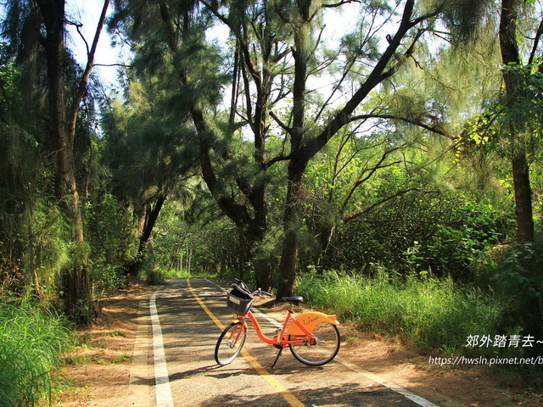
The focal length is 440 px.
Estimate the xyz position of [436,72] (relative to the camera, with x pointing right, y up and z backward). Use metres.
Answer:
(3.84, 3.05, -10.20)

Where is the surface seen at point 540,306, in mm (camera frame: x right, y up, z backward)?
(3116, -1193, -5061)

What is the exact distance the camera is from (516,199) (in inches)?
228

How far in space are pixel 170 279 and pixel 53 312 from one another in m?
26.0

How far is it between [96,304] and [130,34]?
677cm

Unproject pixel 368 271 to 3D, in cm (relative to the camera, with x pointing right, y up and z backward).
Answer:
(321, -226, -1447)

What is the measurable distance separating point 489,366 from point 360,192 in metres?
9.37

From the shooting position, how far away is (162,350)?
23.6 ft

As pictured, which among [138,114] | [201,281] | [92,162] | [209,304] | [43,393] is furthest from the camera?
[201,281]

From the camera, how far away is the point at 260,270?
49.4ft

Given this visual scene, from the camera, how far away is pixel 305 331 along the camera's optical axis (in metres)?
6.13

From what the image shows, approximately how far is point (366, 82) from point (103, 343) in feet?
27.0

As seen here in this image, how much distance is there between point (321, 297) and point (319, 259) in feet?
11.5

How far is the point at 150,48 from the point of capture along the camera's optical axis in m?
12.4

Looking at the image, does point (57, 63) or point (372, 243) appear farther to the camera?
point (372, 243)

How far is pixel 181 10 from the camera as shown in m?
12.1

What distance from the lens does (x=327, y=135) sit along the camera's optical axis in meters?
11.5

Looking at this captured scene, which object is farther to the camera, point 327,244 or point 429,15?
point 327,244

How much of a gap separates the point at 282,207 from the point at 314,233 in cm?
154

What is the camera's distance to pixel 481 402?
4.53 metres

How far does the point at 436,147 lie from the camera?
36.6 feet

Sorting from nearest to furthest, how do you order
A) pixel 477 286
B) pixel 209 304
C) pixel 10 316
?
1. pixel 10 316
2. pixel 477 286
3. pixel 209 304

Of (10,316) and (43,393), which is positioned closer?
(43,393)
